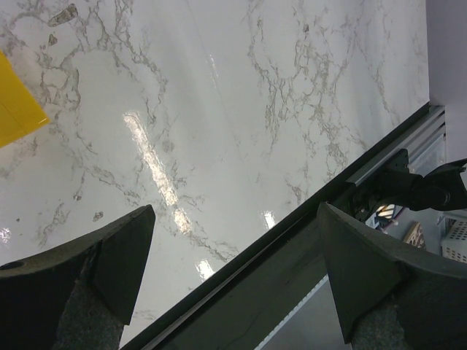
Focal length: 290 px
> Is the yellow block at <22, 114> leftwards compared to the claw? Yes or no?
yes
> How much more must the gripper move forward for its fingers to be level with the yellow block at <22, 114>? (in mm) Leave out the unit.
57
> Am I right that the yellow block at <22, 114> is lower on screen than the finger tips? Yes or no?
no
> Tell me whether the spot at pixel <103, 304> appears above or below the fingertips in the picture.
below
